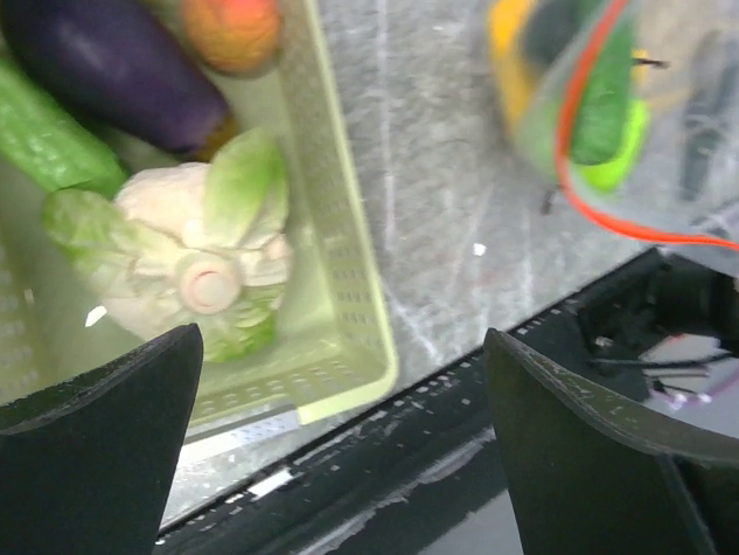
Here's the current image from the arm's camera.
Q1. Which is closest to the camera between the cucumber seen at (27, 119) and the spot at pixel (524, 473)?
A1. The spot at pixel (524, 473).

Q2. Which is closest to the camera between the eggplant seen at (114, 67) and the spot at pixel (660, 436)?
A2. The spot at pixel (660, 436).

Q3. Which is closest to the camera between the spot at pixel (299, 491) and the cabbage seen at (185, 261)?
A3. The cabbage seen at (185, 261).

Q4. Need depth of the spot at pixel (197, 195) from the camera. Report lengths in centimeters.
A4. Around 26.2 centimeters.

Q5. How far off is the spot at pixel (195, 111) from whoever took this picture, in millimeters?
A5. Around 293 millimeters.

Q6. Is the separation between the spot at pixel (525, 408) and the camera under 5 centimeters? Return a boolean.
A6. False

